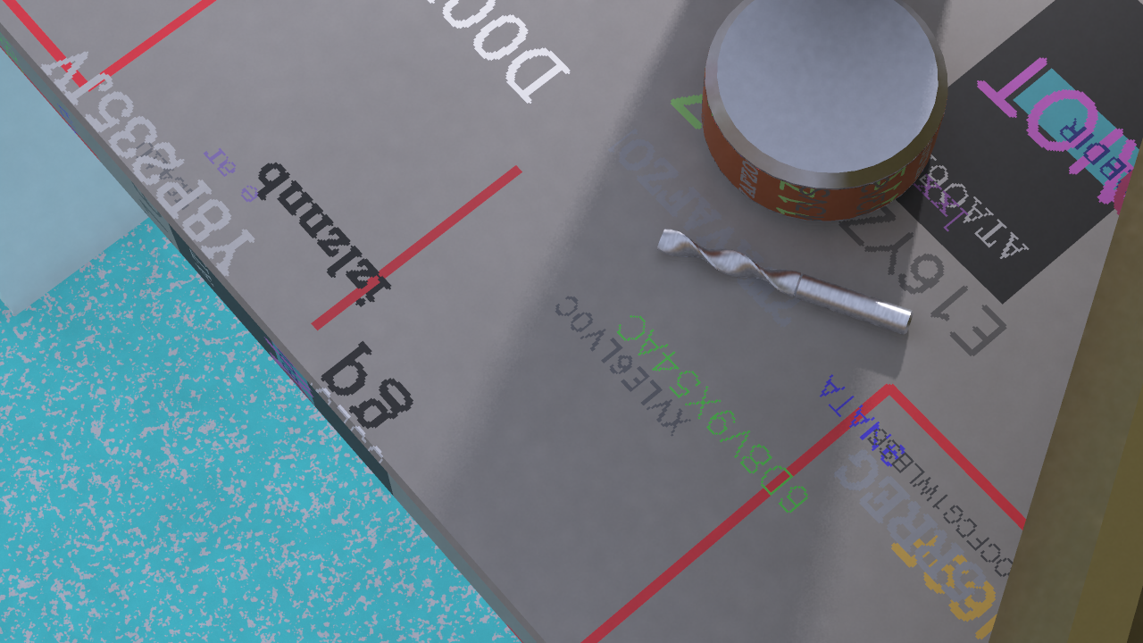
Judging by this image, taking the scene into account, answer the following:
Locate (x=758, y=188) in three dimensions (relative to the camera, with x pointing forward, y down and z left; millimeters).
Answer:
(800, -46, -66)

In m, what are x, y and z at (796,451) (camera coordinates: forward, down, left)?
(0.779, 0.044, -0.077)

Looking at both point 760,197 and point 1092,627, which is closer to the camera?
point 1092,627

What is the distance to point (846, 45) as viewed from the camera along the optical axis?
800mm

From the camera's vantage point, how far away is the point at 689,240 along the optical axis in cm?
80.0

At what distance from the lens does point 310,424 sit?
5.299 feet

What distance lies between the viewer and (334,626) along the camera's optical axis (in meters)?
1.56

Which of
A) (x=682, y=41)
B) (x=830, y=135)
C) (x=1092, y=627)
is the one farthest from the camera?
(x=682, y=41)

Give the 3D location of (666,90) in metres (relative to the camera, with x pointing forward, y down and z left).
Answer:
(0.833, -0.084, -0.035)

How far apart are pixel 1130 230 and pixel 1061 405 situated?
7.4cm

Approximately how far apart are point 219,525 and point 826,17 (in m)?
0.89

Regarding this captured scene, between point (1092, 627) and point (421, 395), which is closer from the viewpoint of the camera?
point (1092, 627)

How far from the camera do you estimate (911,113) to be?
789 millimetres

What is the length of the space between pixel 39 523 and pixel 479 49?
2.804 ft

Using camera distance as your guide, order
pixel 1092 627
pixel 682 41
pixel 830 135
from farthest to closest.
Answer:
1. pixel 682 41
2. pixel 830 135
3. pixel 1092 627

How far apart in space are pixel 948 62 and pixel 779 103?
0.08 meters

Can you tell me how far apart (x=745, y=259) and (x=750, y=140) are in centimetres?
4.2

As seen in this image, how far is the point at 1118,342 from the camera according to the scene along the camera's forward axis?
0.65 metres

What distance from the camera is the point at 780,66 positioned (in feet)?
2.62

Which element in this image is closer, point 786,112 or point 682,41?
point 786,112

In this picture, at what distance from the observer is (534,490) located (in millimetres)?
775

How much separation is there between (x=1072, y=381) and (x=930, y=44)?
12.8 centimetres

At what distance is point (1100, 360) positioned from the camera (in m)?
0.69
